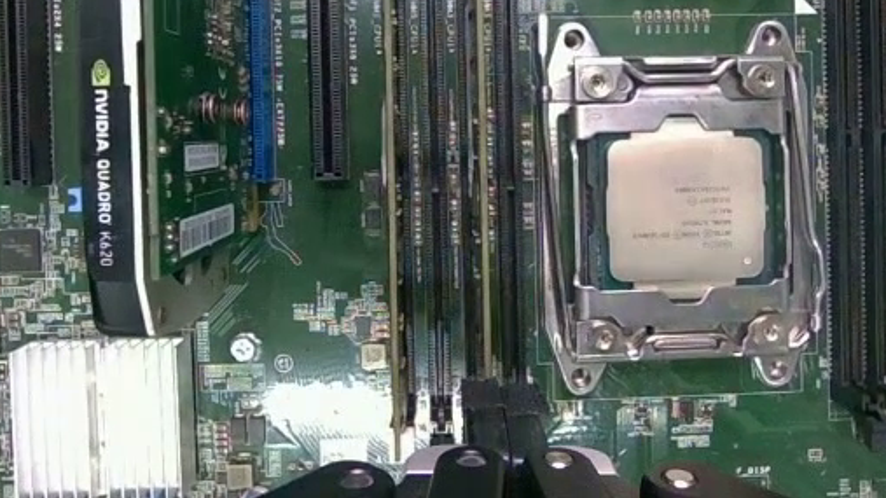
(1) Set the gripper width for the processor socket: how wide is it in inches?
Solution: 1.8
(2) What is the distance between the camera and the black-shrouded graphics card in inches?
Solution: 4.8
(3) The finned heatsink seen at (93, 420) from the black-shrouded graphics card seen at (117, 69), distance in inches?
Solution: 4.3
